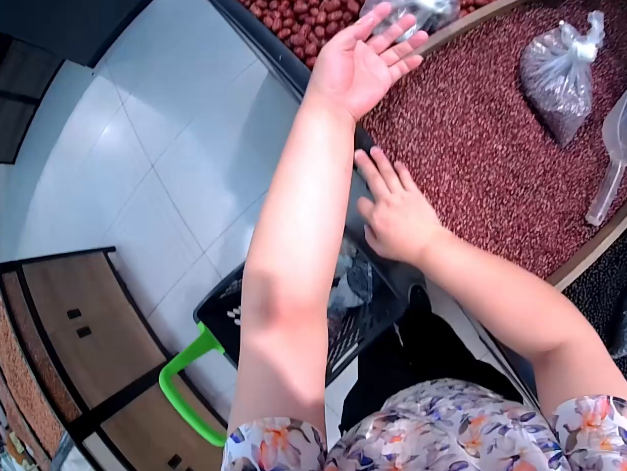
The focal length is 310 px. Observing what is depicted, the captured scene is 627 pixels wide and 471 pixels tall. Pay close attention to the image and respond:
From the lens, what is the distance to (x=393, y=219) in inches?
14.85

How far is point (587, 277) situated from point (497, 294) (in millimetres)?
222

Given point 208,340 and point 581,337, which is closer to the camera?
point 581,337

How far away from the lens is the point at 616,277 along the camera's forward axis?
0.314 m

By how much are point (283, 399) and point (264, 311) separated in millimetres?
81

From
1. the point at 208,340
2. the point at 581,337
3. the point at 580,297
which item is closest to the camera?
the point at 581,337

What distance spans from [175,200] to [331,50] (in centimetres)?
153.5

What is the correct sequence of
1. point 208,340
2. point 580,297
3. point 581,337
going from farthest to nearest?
point 208,340 → point 580,297 → point 581,337

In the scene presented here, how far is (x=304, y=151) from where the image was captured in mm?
280

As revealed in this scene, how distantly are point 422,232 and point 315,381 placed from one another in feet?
0.719

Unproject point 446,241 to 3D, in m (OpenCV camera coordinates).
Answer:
(0.162, 0.006, 0.357)

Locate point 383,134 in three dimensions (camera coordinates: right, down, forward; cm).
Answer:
(9.9, -15.1, 43.5)

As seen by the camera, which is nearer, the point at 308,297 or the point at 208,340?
the point at 308,297

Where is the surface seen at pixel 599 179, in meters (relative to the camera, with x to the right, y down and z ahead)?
(0.454, -0.107, 0.337)

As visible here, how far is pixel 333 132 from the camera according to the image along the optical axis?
0.281 m

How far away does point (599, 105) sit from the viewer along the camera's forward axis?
0.323 m

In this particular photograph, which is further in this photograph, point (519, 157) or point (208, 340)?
point (208, 340)

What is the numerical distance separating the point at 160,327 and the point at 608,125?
197.2 centimetres

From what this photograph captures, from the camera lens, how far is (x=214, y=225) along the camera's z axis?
1.472 m

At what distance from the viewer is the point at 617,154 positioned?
0.964ft

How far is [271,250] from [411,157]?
0.255m

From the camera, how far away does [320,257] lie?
0.296 m

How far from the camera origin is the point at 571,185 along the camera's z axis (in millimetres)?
362
